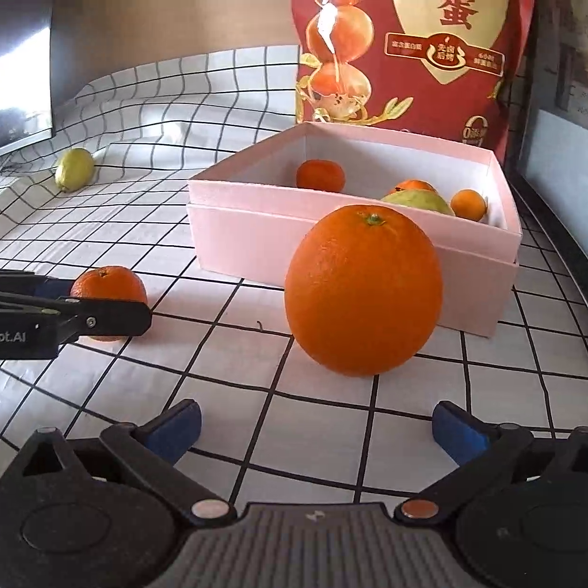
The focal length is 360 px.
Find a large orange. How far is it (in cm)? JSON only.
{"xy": [363, 282], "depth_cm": 12.2}
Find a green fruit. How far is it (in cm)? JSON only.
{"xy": [74, 170], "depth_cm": 38.2}
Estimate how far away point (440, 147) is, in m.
0.295
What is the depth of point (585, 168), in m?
0.192
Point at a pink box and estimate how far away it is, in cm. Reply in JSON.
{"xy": [252, 215], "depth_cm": 19.6}
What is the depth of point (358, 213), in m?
0.128
